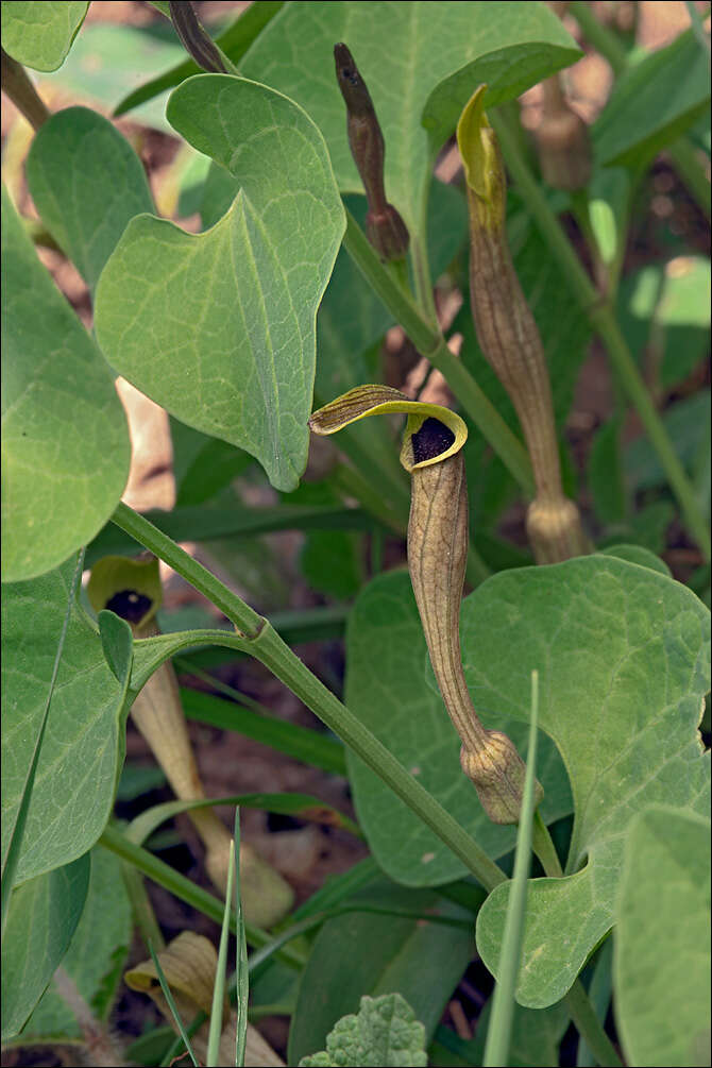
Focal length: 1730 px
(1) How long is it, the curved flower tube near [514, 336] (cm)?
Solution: about 5.8 cm
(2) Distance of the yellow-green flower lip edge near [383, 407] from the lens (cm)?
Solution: about 16.2 cm
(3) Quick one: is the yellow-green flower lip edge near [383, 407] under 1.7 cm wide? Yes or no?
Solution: yes
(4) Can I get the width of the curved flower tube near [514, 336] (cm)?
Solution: about 0.7 cm
